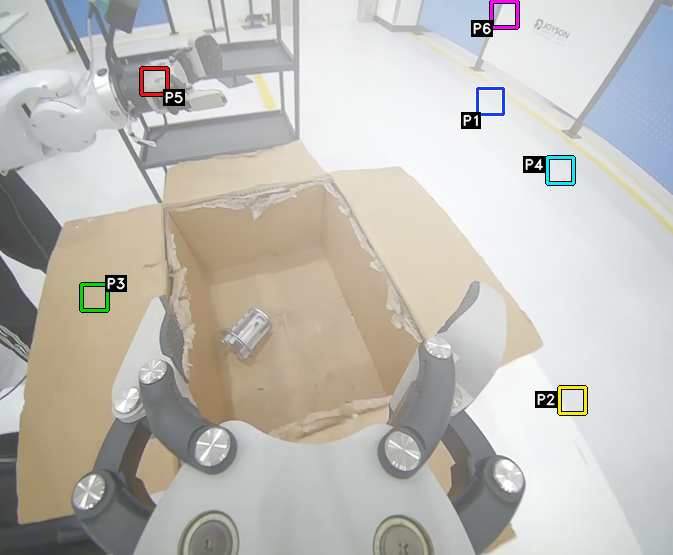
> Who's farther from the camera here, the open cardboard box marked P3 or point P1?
point P1
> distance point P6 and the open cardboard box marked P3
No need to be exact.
4.0 m
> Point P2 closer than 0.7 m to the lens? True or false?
false
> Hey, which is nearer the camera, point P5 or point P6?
point P5
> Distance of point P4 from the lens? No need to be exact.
2.0 m
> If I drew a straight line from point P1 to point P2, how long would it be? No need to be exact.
2.6 m
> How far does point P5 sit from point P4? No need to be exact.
2.5 m
